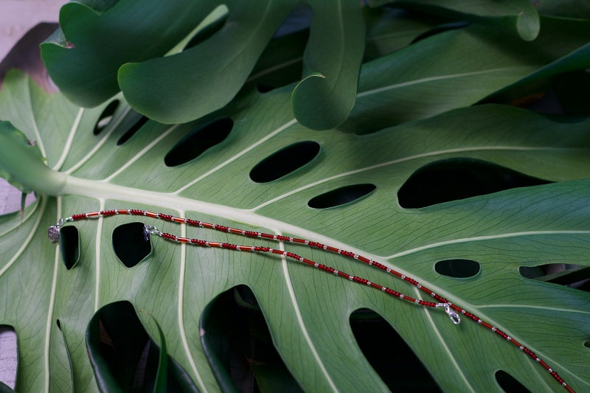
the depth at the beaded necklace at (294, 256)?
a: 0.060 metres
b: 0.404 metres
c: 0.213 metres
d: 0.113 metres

b

